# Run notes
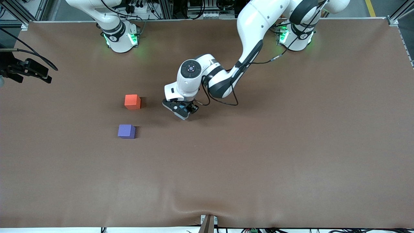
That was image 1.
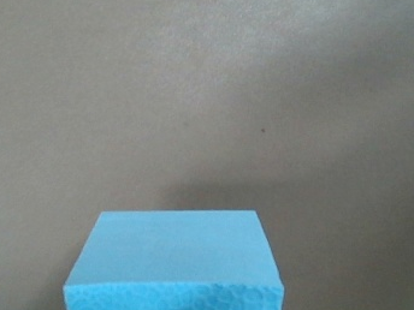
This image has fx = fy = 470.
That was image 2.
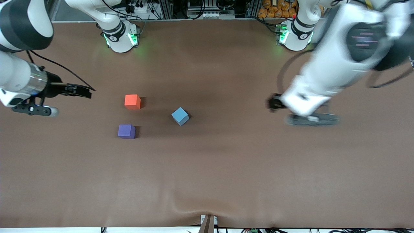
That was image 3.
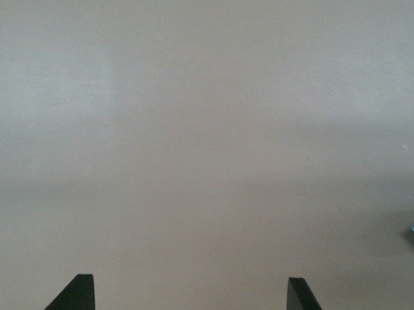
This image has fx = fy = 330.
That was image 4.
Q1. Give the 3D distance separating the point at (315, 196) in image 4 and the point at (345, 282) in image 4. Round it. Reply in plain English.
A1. Roughly 7 in.

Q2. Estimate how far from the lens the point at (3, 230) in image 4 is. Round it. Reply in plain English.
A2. I'd say 22 in.

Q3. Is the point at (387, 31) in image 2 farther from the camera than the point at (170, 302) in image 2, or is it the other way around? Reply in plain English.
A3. The point at (387, 31) in image 2 is the more distant one.

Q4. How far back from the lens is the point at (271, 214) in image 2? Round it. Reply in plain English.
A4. About 9 in.

